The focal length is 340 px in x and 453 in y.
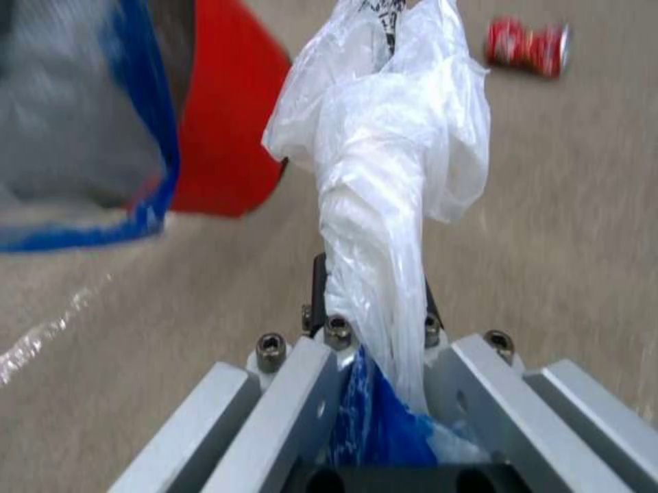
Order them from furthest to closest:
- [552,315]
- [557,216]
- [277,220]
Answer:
[277,220] > [557,216] > [552,315]

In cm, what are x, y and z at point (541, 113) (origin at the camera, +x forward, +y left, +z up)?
(52.2, -33.3, 15.7)

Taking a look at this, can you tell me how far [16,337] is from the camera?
1.521 feet

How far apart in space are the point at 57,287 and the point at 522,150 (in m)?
0.71

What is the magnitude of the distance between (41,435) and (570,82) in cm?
83.1

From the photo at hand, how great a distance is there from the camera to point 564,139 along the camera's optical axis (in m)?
0.48

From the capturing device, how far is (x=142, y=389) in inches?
15.18

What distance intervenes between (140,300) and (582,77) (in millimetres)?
740

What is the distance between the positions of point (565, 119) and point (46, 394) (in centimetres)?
76.4

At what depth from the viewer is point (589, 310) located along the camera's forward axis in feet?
1.12

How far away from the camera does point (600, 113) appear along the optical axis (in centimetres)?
49.8

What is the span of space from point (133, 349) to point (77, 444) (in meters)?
0.09

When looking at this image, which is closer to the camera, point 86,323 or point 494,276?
point 494,276

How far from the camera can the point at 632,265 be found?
360mm

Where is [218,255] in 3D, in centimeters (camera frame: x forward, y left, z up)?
(48.1, 15.9, -1.0)

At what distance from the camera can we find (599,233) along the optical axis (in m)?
0.39

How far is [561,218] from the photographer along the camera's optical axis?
1.340 ft

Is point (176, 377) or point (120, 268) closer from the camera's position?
point (176, 377)

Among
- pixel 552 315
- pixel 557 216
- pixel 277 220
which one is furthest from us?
pixel 277 220

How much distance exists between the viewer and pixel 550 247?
0.39m

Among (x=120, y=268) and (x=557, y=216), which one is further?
(x=120, y=268)

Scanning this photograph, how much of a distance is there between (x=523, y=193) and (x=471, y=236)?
0.304 feet

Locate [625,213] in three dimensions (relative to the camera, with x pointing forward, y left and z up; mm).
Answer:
(396, -353, 29)
